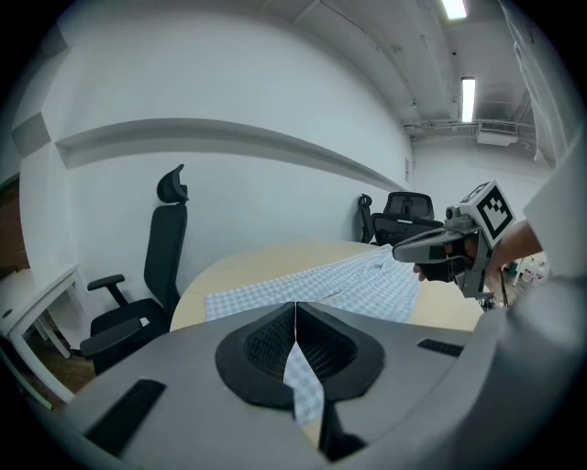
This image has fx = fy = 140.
The camera sees pixel (346,136) at a depth of 1.24 metres.
From where the picture was taken, pixel (326,211) is about 1.44 metres away.
Judging by eye, pixel (301,228) is 1.29 metres from the camera.
Between pixel (330,222) and pixel (400,252), the one that comes first in depth is pixel (400,252).
The camera sees pixel (260,238) at a depth of 1.08 metres.
The scene depth at pixel (415,206) is 0.71 metres.
Pixel (260,238) lies at a distance from pixel (326,211) of about 0.75 metres.
Between pixel (346,136) and pixel (400,252), the distance is 1.55 metres.
